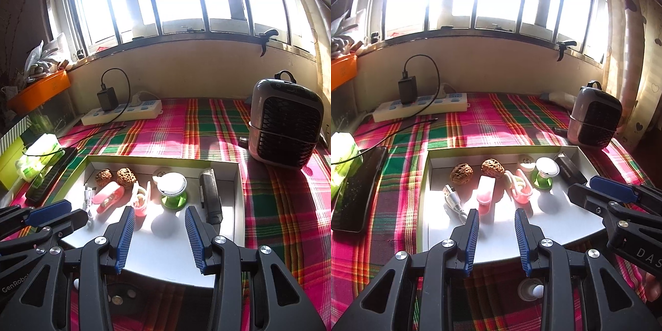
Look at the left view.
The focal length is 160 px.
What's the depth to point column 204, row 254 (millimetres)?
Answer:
About 70 millimetres from the camera.
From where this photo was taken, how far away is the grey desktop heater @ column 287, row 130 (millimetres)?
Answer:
Close to 162 millimetres.
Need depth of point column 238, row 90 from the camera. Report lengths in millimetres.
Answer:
It's roughly 413 millimetres from the lens.
